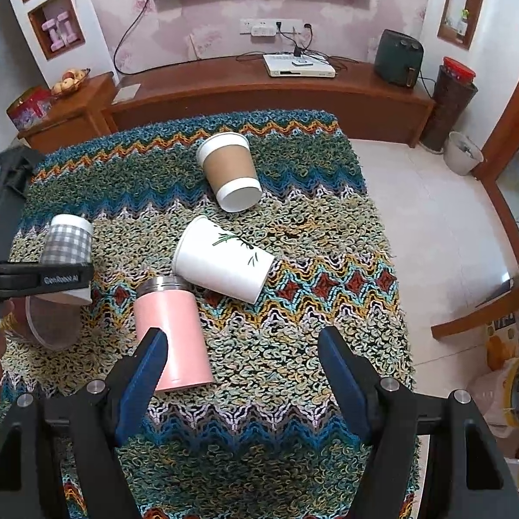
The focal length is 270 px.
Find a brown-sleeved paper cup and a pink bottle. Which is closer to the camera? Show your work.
Brown-sleeved paper cup: at (223, 157), depth ≈ 29.9 cm
Pink bottle: at (166, 304), depth ≈ 22.8 cm
Compare the depths: 22.8 < 29.9
Closer: pink bottle
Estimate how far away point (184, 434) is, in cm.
23.0
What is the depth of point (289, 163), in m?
0.368
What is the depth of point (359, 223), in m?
0.316
